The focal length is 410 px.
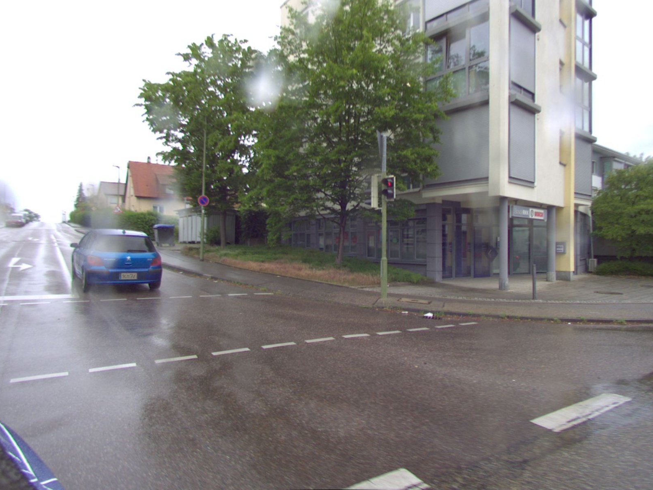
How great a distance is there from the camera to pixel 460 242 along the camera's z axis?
1640cm

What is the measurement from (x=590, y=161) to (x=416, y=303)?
43.5ft

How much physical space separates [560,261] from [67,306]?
54.8 feet

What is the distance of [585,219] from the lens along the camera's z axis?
791 inches

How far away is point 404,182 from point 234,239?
634 inches

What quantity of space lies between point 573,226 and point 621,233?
13.0 feet

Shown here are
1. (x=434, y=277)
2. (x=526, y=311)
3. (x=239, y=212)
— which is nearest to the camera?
(x=526, y=311)

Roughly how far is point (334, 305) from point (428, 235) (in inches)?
288

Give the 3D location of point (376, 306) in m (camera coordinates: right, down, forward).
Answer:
(1.20, 1.42, 9.69)

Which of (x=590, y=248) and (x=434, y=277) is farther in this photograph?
(x=590, y=248)

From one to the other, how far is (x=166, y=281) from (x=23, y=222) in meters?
72.5

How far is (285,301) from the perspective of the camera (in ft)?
32.3

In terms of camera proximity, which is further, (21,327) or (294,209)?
(294,209)

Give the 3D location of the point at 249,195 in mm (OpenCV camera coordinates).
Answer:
(-2899, -1823, 15443)

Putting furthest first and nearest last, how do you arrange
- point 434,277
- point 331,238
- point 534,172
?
point 331,238, point 434,277, point 534,172

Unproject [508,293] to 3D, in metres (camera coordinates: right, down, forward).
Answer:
(5.47, 1.42, 12.08)

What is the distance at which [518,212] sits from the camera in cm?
1337

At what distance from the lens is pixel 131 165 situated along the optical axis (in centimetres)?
5790

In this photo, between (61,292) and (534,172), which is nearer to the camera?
(61,292)

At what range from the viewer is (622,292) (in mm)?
12372

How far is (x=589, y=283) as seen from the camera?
15077mm

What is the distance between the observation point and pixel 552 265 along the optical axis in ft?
50.9

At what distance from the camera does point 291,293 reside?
11.0 metres
